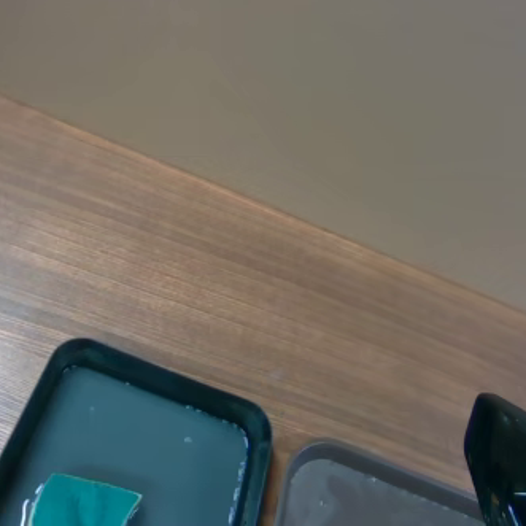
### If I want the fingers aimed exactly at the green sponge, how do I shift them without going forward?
It needs 9cm left and 24cm down.

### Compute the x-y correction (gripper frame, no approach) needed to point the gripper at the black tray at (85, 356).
The gripper should go 11cm left and 21cm down.

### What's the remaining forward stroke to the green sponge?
Roughly 17cm.

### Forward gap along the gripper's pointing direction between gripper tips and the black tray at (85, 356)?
28cm from the fingertips.

